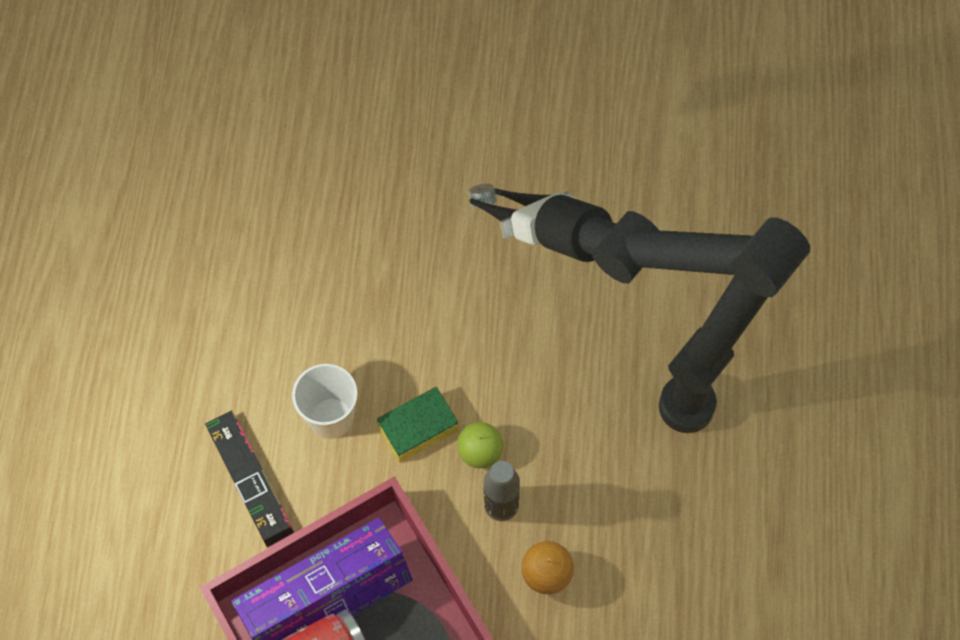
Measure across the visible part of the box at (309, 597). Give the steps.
Physical size ≈ 22.5 cm
Opposite edges: (248, 632), (398, 547)
Apparent size = √((398 − 248)² + (632 − 547)²) = 172 px
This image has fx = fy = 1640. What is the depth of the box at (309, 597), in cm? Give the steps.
Depth = focal length × physical size ÷ apparent size = 1640 × 22.5 ÷ 172 = 214.5 cm
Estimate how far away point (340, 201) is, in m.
2.493
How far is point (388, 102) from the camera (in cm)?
256.0
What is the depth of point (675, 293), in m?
2.430
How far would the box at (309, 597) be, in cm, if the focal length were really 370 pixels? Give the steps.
Depth = focal length × physical size ÷ apparent size = 370 × 22.5 ÷ 172 = 48.4 cm
